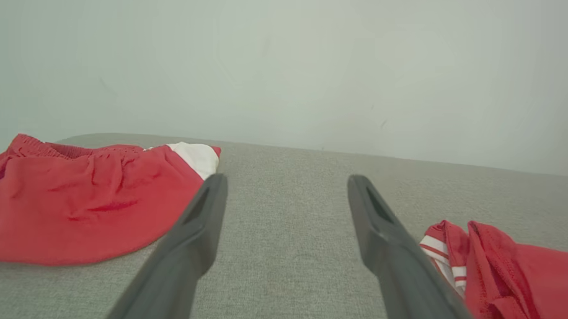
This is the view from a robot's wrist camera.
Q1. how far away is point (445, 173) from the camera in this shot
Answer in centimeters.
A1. 46.2 cm

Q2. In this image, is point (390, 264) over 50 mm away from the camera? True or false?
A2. True

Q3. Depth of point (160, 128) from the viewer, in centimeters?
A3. 64.1 cm

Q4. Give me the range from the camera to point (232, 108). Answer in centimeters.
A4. 63.1 cm

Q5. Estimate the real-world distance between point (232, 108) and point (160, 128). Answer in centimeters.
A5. 16.5 cm

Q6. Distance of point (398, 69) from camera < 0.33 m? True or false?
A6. False

